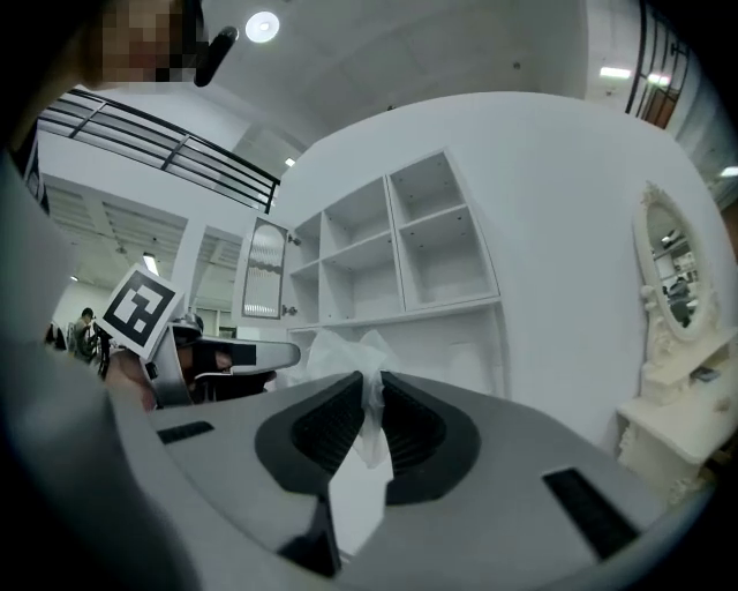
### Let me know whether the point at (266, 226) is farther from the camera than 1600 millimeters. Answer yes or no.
No

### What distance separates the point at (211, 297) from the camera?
The z-distance from the camera to the point at (211, 297) is 299.4 centimeters.

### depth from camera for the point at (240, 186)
The point at (240, 186) appears at a camera distance of 211.6 centimeters.

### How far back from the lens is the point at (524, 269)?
Along the camera's viewing axis, the point at (524, 269) is 56.4 centimeters out.

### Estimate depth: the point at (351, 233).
Relative to the camera, the point at (351, 233) sits at a depth of 110.1 centimeters.

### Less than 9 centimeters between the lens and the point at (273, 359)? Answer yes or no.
No

